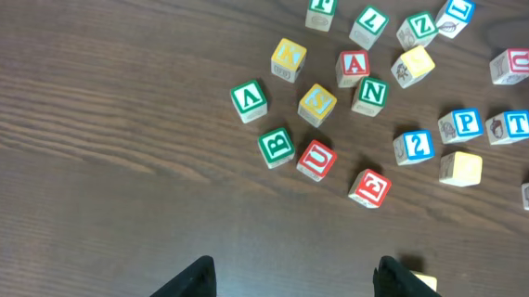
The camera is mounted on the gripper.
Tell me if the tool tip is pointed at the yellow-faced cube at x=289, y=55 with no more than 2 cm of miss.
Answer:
no
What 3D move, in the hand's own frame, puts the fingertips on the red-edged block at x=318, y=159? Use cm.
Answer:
The TCP reaches the red-edged block at x=318, y=159 after a tool-frame translation of 2.6 cm right, 5.5 cm down and 20.8 cm forward.
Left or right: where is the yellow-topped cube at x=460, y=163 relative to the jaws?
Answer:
From what I can see, right.
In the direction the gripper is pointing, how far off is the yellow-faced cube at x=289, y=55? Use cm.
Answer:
I'd say 27.3 cm.
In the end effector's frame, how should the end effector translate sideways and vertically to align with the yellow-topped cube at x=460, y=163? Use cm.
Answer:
It's 17.6 cm right and 6.3 cm down in the gripper's frame.
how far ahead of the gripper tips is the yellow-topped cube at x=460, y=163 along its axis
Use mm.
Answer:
About 214 mm along the axis.
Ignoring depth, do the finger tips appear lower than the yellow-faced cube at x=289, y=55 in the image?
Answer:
Yes.
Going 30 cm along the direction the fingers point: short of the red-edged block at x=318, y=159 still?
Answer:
no
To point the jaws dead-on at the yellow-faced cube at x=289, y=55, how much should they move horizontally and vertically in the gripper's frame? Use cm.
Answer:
The in-plane displacement from the gripper axis to the yellow-faced cube at x=289, y=55 amounts to 0.4 cm left and 3.8 cm up.
